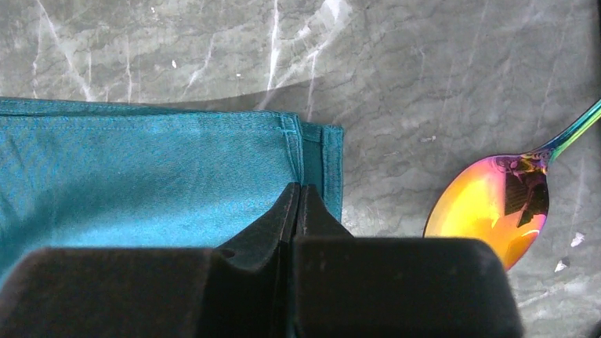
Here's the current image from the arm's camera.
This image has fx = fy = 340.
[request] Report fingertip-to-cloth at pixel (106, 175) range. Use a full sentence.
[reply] From the fingertips, the distance to the cloth at pixel (106, 175) comes to 11.8cm.
